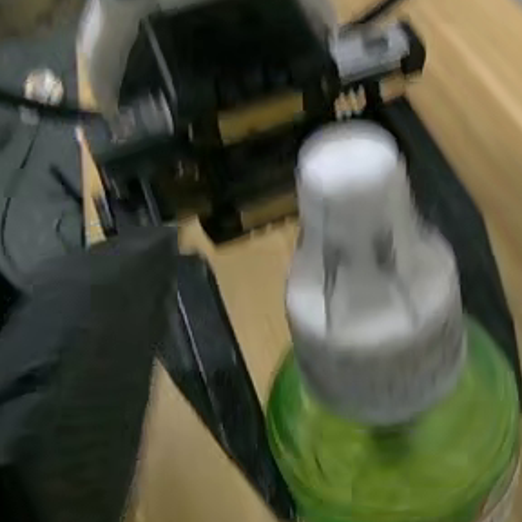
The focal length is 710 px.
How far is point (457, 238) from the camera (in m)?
0.14
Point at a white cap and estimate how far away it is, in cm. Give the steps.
Location: (374, 285)
Edge pixels: (289, 283), (454, 262)
Apparent size = sqrt((454 - 289)**2 + (283 - 262)**2) = 166 px
Physical size ~ 2.2 cm
Depth = focal length * physical size / apparent size = 710 * 2.2 / 166 = 9.4 cm
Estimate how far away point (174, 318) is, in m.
0.13
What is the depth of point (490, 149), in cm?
36.6
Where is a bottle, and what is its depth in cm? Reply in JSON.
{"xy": [394, 412], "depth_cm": 10.0}
